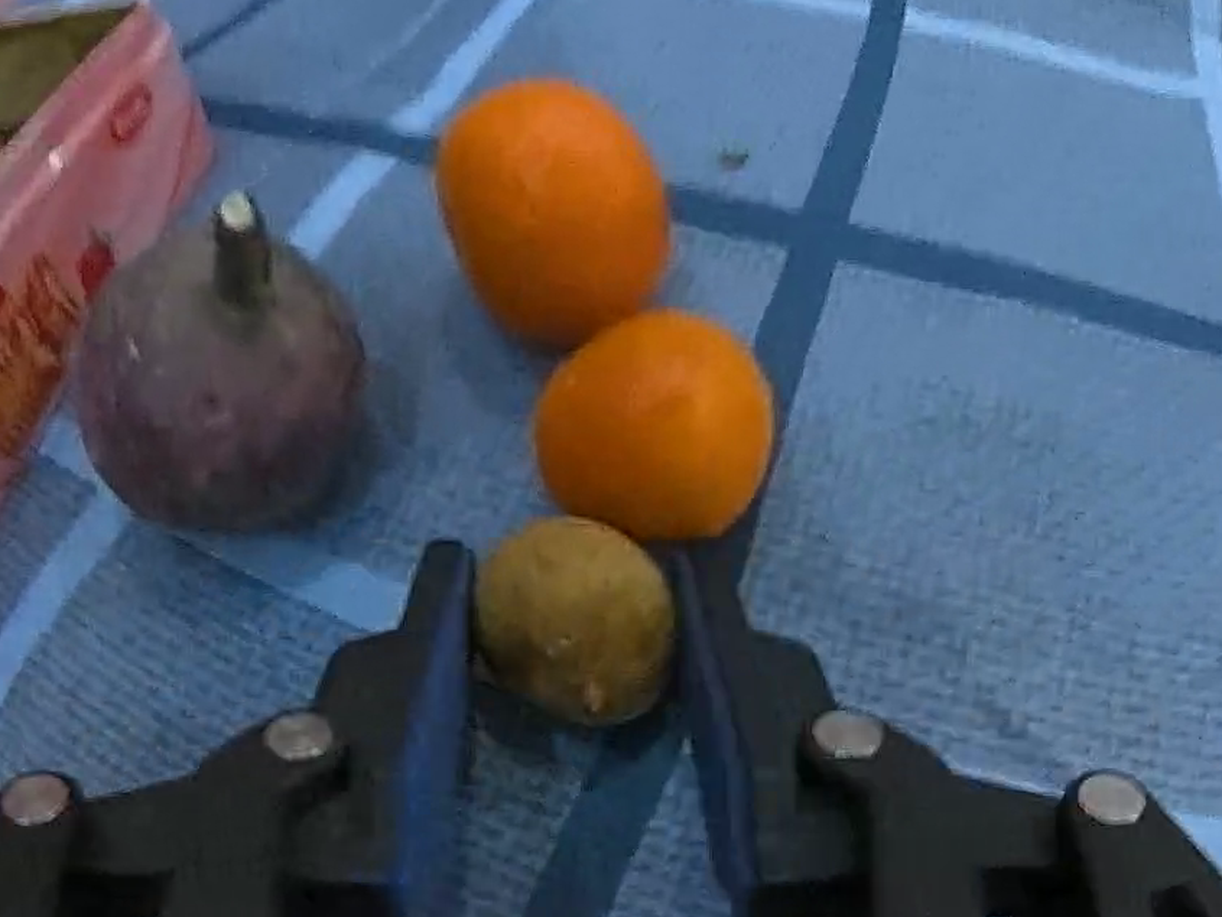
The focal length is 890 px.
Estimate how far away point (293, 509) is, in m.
0.133
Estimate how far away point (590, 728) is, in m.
0.119
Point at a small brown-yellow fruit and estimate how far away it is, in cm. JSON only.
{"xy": [572, 613], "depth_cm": 10.7}
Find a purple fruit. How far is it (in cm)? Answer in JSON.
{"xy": [218, 371], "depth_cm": 12.0}
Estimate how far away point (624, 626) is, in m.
0.107
